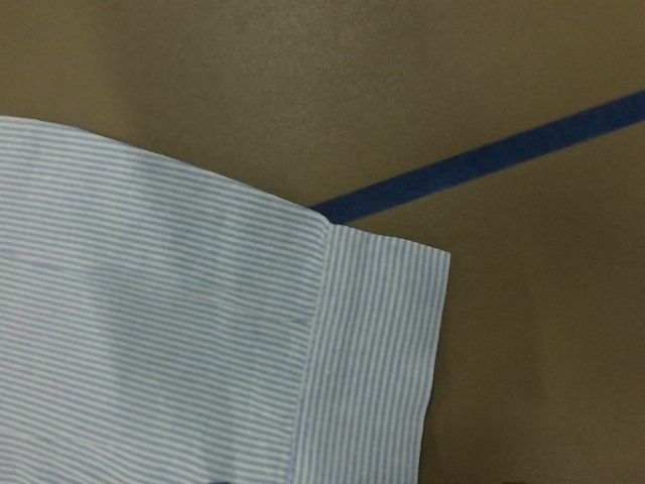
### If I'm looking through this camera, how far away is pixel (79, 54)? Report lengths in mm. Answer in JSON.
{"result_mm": 180}

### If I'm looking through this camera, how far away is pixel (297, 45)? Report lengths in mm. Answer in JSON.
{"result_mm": 172}

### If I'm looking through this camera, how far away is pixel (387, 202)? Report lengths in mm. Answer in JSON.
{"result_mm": 169}

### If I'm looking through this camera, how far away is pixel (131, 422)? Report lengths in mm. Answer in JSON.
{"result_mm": 169}

